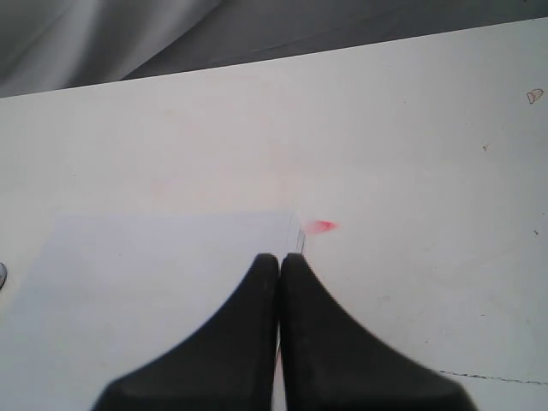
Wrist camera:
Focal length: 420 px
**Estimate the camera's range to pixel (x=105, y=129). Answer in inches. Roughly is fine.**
The depth is 26 inches.

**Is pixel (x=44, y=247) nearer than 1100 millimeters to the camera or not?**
Yes

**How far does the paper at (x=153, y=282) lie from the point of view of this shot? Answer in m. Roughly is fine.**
Close to 0.43 meters.

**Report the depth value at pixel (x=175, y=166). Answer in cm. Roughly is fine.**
Somewhere near 55 centimeters.

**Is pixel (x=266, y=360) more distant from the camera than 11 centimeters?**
No

